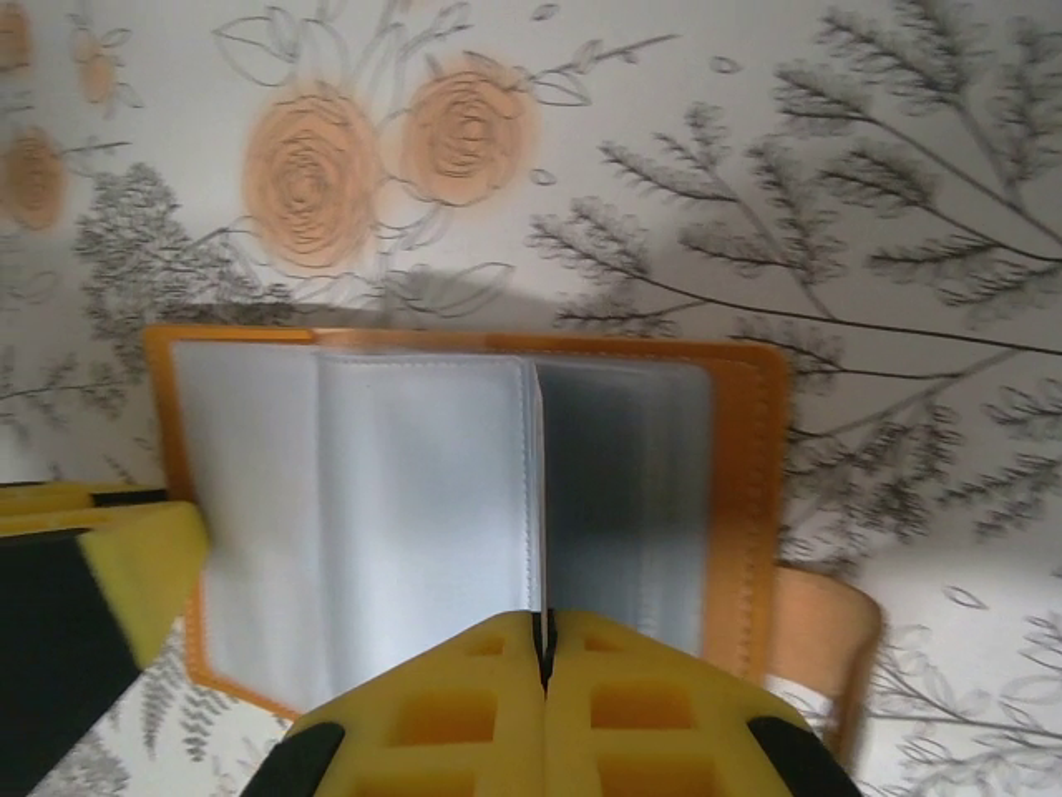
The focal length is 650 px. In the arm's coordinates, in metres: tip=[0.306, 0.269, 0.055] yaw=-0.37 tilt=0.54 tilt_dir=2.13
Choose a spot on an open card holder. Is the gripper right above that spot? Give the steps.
Open card holder: pixel (747, 482)
Spot straight below the gripper: (621, 560)
Offset right in the picture ≈ 0.023 m
Offset up in the picture ≈ 0.016 m
Picture right, in the arm's axes = (cos(yaw), sin(yaw)) = (cos(-0.37), sin(-0.37)) = (0.932, -0.362)
Picture up, in the arm's axes = (-sin(yaw), cos(yaw)) = (0.362, 0.932)
Move = offset right × picture right + offset up × picture up = 0.023 × (0.932, -0.362) + 0.016 × (0.362, 0.932) = (0.027, 0.007) m
New position = tip + move = (0.306, 0.269) + (0.027, 0.007) = (0.333, 0.276) m
Distance to move = √(0.027² + 0.007²) = 0.028 m
Lined up (within 0.02 m)? 0.028 ≥ 0.02, so no
